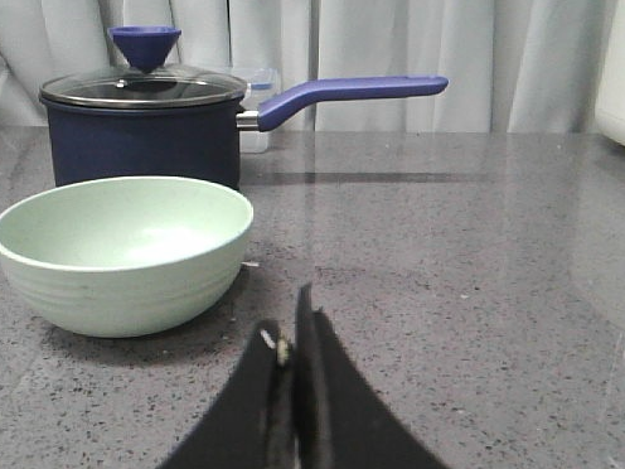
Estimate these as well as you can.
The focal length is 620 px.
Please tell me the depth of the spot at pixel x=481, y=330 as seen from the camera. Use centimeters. 33.4 centimeters.
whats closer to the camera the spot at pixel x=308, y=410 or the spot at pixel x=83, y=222 The spot at pixel x=308, y=410.
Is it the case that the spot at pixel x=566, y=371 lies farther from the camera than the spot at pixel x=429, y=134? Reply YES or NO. NO.
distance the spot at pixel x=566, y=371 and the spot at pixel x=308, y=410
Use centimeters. 24.9 centimeters.
